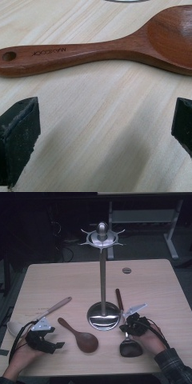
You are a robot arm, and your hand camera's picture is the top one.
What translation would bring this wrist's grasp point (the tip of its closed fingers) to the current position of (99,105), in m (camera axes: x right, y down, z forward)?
(-0.004, -0.001, 0.015)

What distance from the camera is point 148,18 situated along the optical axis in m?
0.18

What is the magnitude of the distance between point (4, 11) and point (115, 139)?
0.15 metres

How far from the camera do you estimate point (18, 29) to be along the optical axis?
0.501ft

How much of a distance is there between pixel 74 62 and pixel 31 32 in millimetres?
55

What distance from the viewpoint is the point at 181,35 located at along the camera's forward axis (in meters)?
0.16

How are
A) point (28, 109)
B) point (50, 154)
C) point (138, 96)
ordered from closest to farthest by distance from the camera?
point (28, 109)
point (50, 154)
point (138, 96)

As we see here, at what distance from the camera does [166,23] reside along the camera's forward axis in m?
0.16

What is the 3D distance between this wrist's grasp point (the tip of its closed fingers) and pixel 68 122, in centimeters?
2.8

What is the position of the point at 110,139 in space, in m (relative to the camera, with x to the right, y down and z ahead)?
(0.009, 0.030, 0.118)

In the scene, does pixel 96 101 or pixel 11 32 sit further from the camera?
pixel 11 32

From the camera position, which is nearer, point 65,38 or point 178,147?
point 178,147

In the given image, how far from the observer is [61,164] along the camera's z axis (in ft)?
0.35

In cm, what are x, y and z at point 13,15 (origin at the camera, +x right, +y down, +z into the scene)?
(-7.8, -7.5, 15.9)

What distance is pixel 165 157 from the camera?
0.381ft

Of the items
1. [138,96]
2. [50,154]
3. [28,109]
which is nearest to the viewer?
[28,109]

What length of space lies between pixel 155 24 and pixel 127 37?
3.2cm

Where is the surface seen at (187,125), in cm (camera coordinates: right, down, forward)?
(4.3, 1.4, 8.3)

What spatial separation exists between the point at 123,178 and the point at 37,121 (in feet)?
0.21

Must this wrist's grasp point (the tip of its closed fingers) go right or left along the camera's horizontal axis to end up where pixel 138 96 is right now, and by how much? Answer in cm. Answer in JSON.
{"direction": "right", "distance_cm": 2.6}

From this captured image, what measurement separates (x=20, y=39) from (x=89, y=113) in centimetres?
8.9

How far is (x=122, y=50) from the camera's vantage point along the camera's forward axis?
0.14 m

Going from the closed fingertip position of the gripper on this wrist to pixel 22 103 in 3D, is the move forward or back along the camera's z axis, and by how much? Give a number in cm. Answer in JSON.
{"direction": "back", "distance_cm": 3.1}

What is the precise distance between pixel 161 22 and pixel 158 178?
0.414ft

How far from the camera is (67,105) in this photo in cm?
12.6

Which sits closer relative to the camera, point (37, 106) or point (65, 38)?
point (37, 106)

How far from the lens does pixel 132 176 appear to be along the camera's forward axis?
109 millimetres
